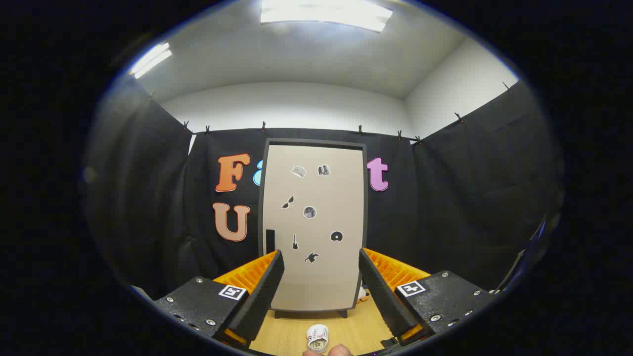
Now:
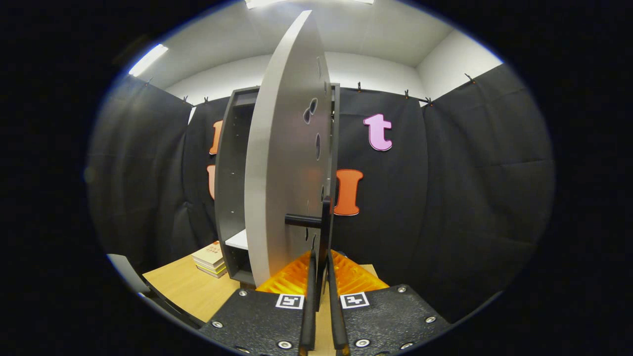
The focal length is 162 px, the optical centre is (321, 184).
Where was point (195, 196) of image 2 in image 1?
[198, 230]
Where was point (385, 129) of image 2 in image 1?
[383, 172]
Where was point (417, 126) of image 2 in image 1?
[409, 166]
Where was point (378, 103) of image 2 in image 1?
[376, 145]
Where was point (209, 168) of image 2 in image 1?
[216, 205]
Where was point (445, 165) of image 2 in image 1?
[433, 198]
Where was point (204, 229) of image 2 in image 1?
[210, 264]
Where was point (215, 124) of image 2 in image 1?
[221, 159]
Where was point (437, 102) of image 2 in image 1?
[426, 140]
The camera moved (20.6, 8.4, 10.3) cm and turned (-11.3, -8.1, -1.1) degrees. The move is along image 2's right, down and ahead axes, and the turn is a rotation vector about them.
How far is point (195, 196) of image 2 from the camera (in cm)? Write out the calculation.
In image 1: (198, 230)
Lens distortion: too large to triangulate
Depth ≈ 99.1 cm
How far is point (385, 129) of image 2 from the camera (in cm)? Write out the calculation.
In image 1: (383, 172)
Lens distortion: too large to triangulate
Depth ≈ 92.8 cm
